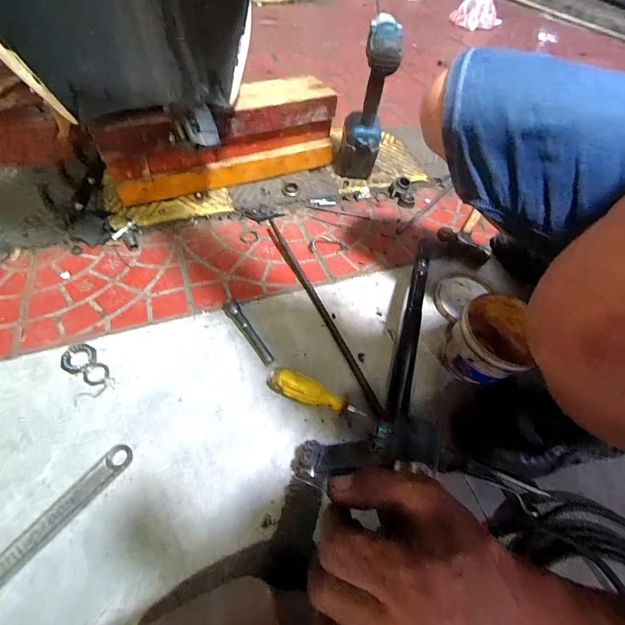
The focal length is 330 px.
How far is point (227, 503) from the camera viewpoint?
0.402 meters

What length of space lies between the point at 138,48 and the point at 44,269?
1.306 ft

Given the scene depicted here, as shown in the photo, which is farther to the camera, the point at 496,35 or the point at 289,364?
the point at 496,35

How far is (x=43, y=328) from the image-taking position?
1.686ft

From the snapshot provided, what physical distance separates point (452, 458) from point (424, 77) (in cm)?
148.7

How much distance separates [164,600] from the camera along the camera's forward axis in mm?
357

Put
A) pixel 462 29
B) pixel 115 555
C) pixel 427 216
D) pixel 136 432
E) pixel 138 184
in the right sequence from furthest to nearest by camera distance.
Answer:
pixel 462 29, pixel 427 216, pixel 138 184, pixel 136 432, pixel 115 555

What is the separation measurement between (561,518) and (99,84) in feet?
2.939

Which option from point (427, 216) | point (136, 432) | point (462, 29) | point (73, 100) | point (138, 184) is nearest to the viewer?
point (136, 432)

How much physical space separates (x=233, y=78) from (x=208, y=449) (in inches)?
23.48

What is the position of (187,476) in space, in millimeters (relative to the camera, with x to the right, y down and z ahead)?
(-157, 206, 417)

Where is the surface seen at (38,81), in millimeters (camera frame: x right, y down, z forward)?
(-383, -323, 466)

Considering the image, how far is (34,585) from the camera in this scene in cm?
36.1

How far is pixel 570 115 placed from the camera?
0.359m

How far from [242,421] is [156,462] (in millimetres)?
116

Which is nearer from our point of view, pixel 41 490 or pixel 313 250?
pixel 41 490

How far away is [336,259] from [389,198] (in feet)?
0.849

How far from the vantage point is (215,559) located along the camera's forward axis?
386 millimetres

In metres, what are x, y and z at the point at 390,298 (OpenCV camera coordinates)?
(0.142, -0.025, 0.608)

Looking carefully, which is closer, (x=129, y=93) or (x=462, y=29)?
(x=129, y=93)

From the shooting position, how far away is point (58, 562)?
1.219ft

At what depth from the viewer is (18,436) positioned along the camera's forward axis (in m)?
0.429

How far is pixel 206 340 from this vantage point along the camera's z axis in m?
0.529
